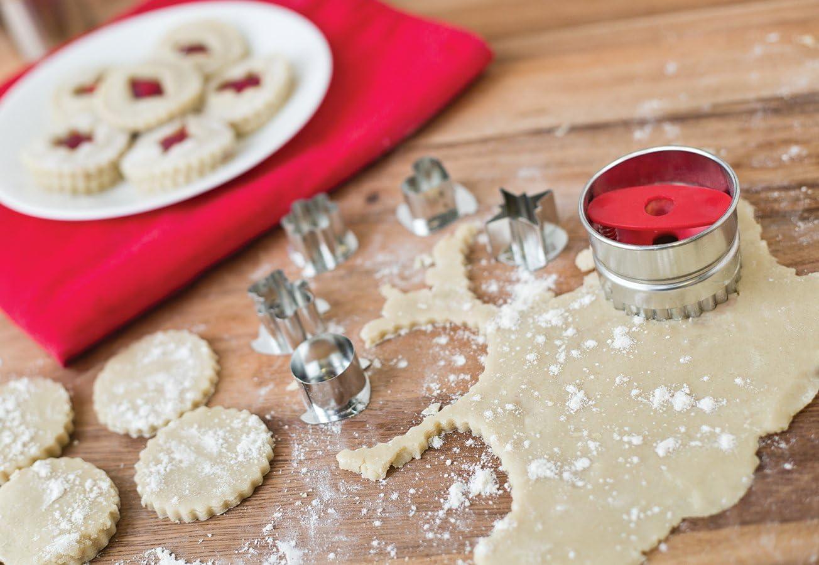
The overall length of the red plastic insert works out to 2 inches.
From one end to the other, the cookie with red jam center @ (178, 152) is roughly 2 inches.
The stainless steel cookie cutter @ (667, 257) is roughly 2 inches across.
